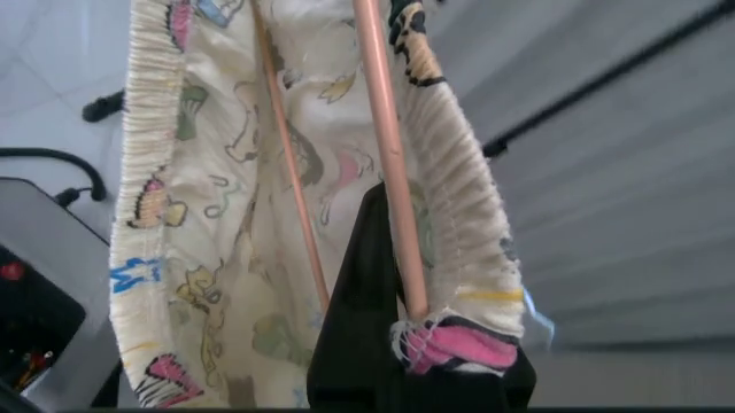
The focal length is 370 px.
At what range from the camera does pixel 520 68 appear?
43.63 inches

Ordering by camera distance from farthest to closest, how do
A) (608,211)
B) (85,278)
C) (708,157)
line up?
1. (608,211)
2. (708,157)
3. (85,278)

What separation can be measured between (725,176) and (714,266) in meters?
0.367

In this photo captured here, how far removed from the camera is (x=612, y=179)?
1.183m

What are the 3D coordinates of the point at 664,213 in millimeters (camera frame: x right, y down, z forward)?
(961, 22, 1167)

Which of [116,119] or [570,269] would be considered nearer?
[116,119]

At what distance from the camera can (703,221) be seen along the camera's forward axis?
1121mm

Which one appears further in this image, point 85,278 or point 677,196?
point 677,196

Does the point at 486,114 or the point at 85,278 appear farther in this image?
the point at 486,114

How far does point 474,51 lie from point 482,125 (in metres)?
0.252

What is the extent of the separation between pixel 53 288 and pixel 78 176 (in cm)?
42.9

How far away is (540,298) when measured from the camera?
1661 millimetres

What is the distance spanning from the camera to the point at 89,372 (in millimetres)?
622

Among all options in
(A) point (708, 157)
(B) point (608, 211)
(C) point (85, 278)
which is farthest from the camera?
(B) point (608, 211)

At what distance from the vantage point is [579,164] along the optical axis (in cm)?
121.2

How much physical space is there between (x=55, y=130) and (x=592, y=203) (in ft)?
5.312

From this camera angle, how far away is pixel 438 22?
44.59 inches

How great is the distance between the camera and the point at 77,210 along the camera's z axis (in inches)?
35.10

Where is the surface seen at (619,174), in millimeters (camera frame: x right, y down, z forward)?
(814, -103, 1166)

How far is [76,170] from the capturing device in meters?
0.923

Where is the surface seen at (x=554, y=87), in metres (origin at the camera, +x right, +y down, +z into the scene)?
(0.565, -0.357, 1.093)

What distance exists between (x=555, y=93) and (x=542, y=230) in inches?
22.19

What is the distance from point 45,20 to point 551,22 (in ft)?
4.577
